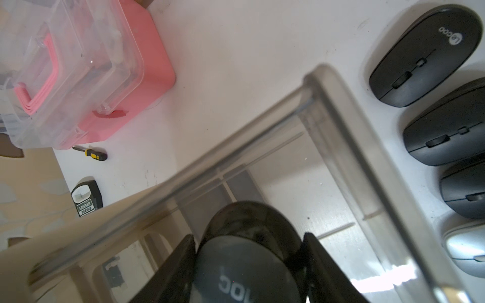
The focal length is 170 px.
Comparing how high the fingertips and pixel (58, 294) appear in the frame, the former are higher.
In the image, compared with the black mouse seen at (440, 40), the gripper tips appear lower.
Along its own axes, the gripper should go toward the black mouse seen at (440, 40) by 18.2 centimeters to the right and 10.2 centimeters up.
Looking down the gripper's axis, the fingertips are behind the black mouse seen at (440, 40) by 12.4 centimeters.
